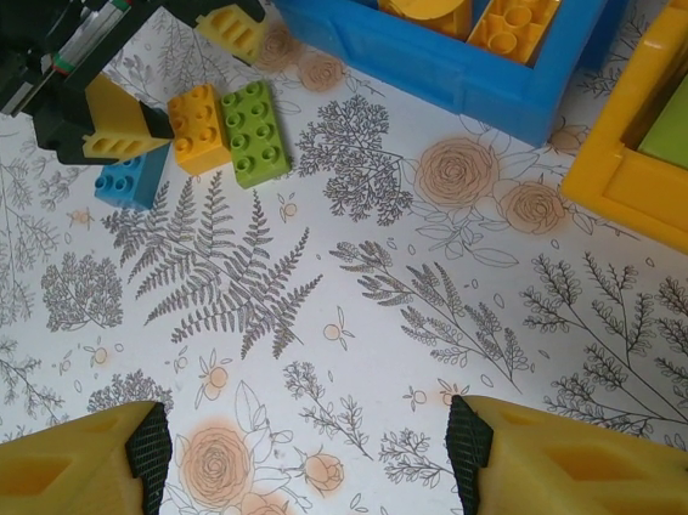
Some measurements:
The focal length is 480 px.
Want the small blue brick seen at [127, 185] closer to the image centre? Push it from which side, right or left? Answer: Left
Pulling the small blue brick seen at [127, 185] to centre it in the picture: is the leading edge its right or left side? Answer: Right
